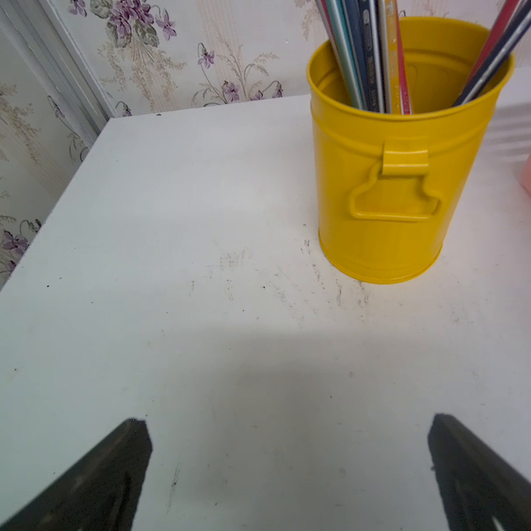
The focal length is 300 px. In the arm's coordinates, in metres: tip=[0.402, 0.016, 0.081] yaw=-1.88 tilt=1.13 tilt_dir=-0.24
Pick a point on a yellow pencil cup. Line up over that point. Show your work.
Yellow pencil cup: at (389, 183)
Spot straight below the gripper: (310, 460)
Error right in the picture ≈ 0.046 m
Error up in the picture ≈ 0.088 m
Picture right, in the arm's axes = (cos(yaw), sin(yaw)) = (cos(-1.88), sin(-1.88)) = (-0.304, -0.953)
Picture up, in the arm's axes = (-sin(yaw), cos(yaw)) = (0.953, -0.304)
Move = error right × picture right + error up × picture up = 0.046 × (-0.304, -0.953) + 0.088 × (0.953, -0.304) = (0.070, -0.071) m
Target = tip + move = (0.402, 0.016) + (0.070, -0.071) = (0.472, -0.055) m
Length of the move = √(0.070² + (-0.071)²) = 0.100 m
Lined up before the move (within 0.02 m)? 0.100 ≥ 0.02, so no
